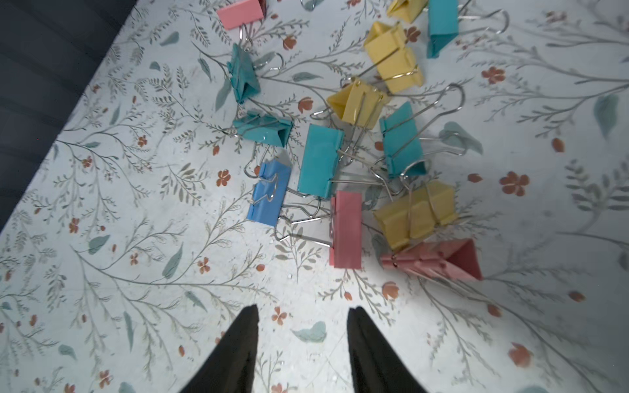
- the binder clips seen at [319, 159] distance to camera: 18 cm
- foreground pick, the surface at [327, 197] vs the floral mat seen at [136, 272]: The surface at [327, 197]
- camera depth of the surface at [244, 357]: 8 cm
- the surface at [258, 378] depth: 17 cm
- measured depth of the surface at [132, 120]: 28 cm
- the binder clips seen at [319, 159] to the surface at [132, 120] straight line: 26 cm
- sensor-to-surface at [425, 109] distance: 18 cm
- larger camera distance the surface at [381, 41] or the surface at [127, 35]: The surface at [127, 35]
